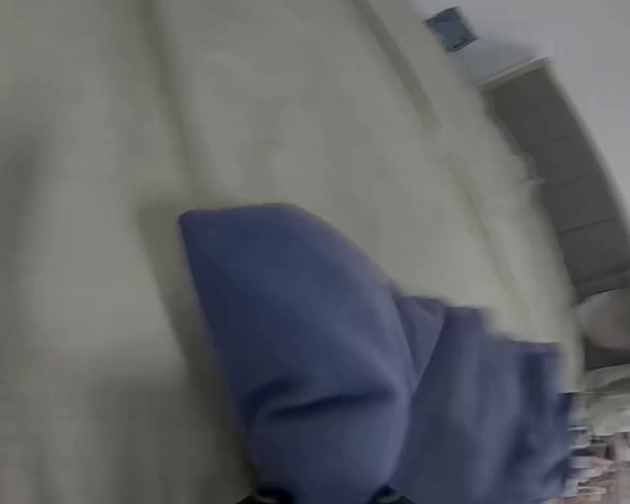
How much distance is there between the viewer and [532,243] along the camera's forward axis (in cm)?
65.2

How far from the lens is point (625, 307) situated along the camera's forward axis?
2.420 ft

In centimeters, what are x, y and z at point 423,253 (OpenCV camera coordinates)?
(6.7, 0.0, 22.3)

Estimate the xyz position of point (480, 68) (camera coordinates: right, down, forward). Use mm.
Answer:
(623, -730, 1237)

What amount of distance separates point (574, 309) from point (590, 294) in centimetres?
8.8

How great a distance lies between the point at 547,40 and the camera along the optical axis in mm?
1078

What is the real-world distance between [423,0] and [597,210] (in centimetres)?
82.4

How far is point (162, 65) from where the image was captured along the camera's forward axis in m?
0.11

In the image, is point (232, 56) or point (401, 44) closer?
point (232, 56)

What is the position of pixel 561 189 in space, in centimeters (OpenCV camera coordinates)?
(74.8, -21.9, 96.6)

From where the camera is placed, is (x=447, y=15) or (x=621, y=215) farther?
(x=447, y=15)

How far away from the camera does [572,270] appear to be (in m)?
0.89

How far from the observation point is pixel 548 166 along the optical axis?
3.314 ft

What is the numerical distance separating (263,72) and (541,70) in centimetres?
139.6

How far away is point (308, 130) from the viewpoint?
170mm

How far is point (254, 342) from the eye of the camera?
93mm

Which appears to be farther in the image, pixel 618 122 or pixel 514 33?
pixel 618 122

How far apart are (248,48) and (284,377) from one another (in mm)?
144

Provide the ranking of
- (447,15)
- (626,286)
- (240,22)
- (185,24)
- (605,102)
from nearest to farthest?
(185,24)
(240,22)
(626,286)
(447,15)
(605,102)

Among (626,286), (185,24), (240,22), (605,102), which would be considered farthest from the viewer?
(605,102)

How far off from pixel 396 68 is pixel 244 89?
24.0 cm

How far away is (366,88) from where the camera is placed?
0.808ft

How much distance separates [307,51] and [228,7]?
2.27 inches
